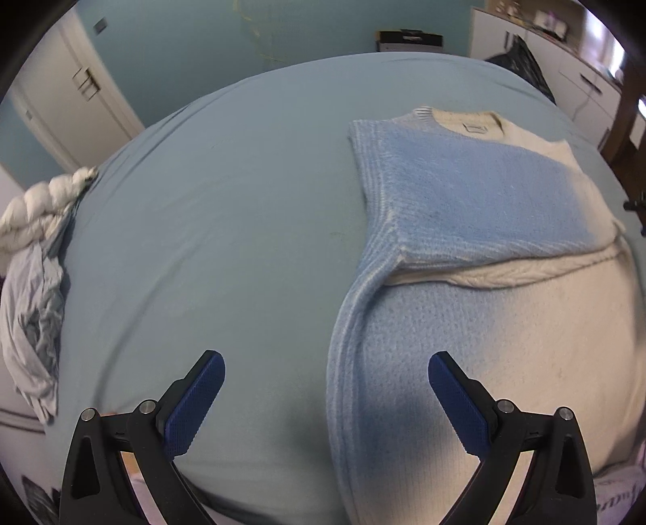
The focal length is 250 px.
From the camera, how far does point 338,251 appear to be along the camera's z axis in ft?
0.97

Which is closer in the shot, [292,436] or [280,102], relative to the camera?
[292,436]

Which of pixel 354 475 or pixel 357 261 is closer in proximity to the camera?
pixel 354 475

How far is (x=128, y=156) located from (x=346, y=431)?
0.89 meters

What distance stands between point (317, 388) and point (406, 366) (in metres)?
0.10

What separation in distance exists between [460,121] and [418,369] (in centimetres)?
47.1

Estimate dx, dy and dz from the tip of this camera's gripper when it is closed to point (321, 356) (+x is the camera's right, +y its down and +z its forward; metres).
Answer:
(-0.004, 0.048, 0.124)

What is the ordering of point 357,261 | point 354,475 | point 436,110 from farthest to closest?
point 436,110 → point 357,261 → point 354,475

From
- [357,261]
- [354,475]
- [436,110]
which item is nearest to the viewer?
[354,475]

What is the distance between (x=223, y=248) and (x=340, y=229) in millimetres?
162

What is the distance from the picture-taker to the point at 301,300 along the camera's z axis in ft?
0.92

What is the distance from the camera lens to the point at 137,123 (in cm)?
110.0

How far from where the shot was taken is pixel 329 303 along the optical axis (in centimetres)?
27.4

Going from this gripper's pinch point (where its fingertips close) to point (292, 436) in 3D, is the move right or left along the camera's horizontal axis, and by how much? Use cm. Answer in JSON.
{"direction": "left", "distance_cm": 3.6}

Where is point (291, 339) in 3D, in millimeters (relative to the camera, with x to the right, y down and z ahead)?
(-37, 68, 266)

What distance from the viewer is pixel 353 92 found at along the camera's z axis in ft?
1.50

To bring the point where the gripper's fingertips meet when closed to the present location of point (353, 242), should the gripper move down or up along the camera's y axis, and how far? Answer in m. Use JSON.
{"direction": "up", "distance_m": 0.077}

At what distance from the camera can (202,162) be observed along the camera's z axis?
421mm

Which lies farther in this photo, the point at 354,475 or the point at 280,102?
the point at 280,102

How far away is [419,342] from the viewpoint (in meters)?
0.24

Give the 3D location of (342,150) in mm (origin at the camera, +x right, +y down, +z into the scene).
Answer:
(27, -207, 370)

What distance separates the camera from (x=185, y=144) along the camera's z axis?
0.47 metres

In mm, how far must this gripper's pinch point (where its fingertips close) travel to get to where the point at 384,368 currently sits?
138

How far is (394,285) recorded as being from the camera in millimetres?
271

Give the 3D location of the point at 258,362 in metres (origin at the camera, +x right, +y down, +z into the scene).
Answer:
(-0.076, 0.095, 0.263)

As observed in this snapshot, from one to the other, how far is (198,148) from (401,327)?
0.53 meters

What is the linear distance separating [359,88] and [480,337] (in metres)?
0.57
